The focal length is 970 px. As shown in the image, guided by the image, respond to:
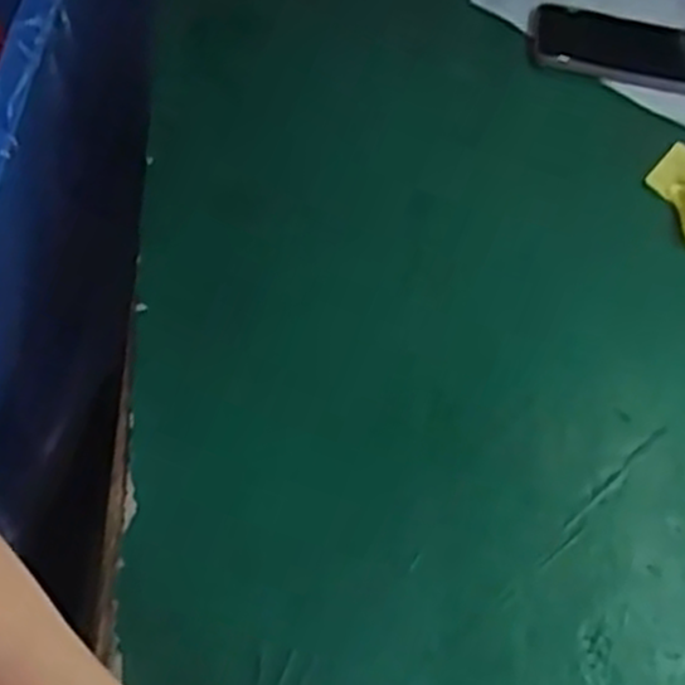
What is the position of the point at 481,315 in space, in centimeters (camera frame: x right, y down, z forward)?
(9.7, -1.8, 67.6)

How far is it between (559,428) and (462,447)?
6.4cm

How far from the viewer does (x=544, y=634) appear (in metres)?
0.528

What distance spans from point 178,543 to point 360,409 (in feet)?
0.460

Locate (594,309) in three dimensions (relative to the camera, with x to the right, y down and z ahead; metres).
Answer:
(0.175, -0.023, 0.666)

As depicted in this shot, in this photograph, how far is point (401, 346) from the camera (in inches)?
25.55

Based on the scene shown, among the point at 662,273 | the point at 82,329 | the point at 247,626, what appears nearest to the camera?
the point at 247,626

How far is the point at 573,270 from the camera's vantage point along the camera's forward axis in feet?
2.281

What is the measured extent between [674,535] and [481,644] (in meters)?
0.137

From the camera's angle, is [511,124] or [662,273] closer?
[662,273]

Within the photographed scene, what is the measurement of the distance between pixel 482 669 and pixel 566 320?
256mm

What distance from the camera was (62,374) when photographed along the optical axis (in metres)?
0.785

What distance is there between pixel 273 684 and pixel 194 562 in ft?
0.299

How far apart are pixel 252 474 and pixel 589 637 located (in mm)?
224

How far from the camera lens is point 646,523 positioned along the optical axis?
0.567 meters

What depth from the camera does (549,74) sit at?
0.814 m

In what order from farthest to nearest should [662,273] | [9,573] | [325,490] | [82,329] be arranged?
1. [82,329]
2. [662,273]
3. [325,490]
4. [9,573]

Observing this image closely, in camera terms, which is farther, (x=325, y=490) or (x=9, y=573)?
(x=325, y=490)

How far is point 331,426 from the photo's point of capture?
615 mm

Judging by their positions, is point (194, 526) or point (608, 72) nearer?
point (194, 526)

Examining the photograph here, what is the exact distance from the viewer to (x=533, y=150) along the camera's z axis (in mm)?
774

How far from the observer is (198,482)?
599 mm

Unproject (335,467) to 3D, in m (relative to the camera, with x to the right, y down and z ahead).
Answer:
(-0.004, 0.078, 0.600)
